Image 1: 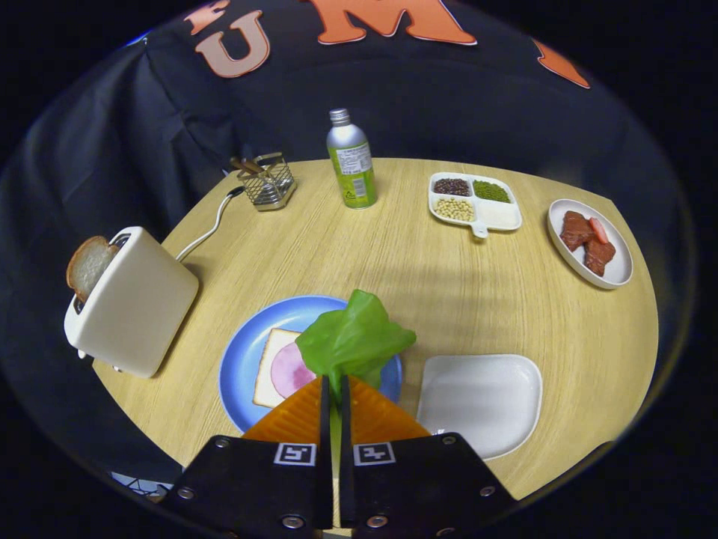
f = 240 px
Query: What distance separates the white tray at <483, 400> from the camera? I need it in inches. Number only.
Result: 7.8
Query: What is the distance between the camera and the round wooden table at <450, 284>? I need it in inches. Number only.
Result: 12.0
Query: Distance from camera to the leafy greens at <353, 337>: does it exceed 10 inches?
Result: no
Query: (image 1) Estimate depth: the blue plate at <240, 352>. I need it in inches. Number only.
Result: 10.2
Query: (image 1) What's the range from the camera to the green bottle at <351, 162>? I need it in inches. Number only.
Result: 13.4
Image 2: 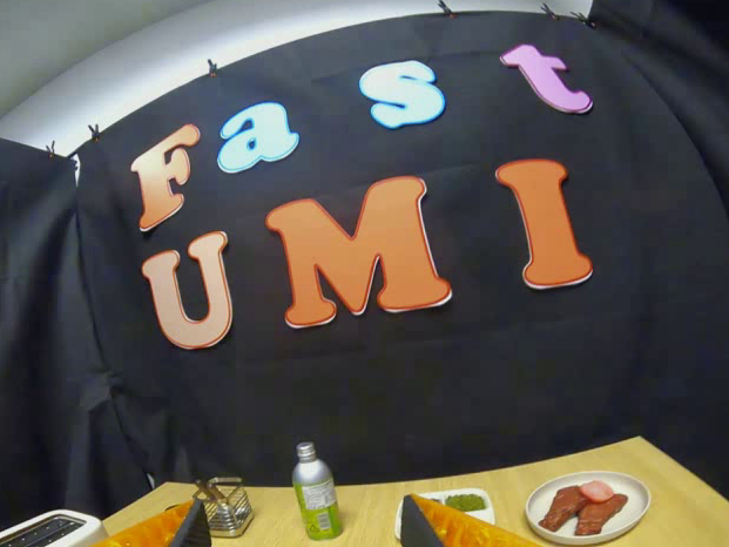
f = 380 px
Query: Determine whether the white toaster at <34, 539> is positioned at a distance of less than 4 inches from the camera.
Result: no
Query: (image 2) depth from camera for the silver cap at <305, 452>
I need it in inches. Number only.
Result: 20.3
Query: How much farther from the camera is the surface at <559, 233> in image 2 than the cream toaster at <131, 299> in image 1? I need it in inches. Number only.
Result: 20.6
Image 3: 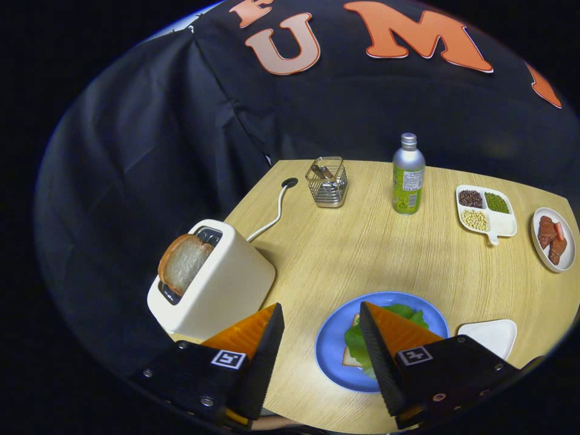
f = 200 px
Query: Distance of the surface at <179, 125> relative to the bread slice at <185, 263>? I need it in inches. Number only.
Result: 31.5
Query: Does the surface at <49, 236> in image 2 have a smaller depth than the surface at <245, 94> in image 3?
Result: no
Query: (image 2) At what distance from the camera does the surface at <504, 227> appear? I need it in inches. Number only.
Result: 30.2
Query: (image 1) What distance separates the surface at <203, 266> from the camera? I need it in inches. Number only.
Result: 16.3
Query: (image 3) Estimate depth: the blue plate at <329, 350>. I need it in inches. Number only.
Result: 9.2
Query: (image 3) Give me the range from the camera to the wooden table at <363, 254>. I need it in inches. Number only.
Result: 14.4
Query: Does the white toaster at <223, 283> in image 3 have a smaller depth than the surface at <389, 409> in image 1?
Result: no
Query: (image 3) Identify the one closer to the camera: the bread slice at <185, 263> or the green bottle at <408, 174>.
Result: bread slice
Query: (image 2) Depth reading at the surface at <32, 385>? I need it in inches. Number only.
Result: 29.4
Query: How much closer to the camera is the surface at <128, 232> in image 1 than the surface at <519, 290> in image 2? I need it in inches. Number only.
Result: 20.2
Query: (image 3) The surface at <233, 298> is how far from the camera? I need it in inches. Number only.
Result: 11.3
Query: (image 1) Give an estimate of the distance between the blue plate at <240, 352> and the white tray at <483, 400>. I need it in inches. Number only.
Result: 11.3
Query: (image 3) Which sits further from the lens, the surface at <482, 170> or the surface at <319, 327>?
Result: surface at <482, 170>
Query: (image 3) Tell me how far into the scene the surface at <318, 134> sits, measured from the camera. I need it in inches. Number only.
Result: 30.2
